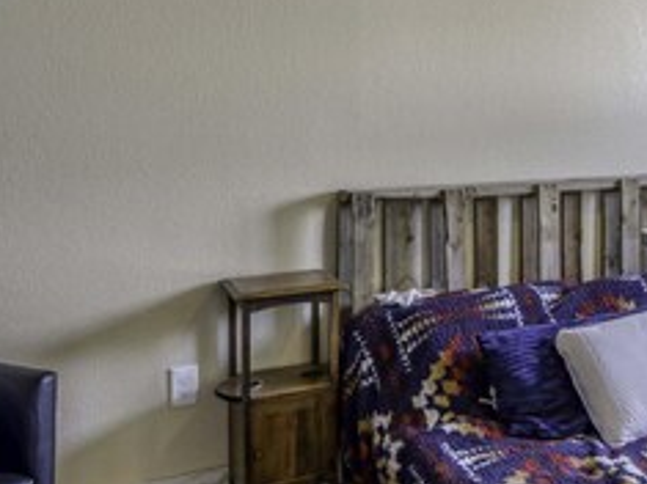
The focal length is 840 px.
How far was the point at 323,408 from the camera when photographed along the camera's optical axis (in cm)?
282

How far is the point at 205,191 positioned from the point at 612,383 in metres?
1.41

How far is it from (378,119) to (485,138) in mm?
433

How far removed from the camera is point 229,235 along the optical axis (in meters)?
2.89

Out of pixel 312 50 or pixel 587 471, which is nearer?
pixel 587 471

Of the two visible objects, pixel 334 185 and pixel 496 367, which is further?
pixel 334 185

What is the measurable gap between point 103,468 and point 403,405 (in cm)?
96

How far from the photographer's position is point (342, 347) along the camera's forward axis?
2.91m

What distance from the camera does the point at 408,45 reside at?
297cm

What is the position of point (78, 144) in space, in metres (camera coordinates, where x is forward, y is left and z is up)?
(2.74, 0.71, 0.31)

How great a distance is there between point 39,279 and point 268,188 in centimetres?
70

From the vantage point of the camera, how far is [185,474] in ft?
9.75

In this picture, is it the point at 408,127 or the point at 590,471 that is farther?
the point at 408,127

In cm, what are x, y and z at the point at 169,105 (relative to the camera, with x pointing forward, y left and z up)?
(279, 46, 44)

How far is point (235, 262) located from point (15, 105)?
79 centimetres

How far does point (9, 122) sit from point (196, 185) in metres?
0.55

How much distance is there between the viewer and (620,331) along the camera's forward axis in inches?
97.0

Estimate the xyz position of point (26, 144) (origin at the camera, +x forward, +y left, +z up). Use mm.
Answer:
(2705, 835, 303)

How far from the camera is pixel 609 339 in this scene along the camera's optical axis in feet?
7.97

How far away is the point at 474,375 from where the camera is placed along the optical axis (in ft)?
8.42

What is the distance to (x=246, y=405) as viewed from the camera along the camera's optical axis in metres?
2.69
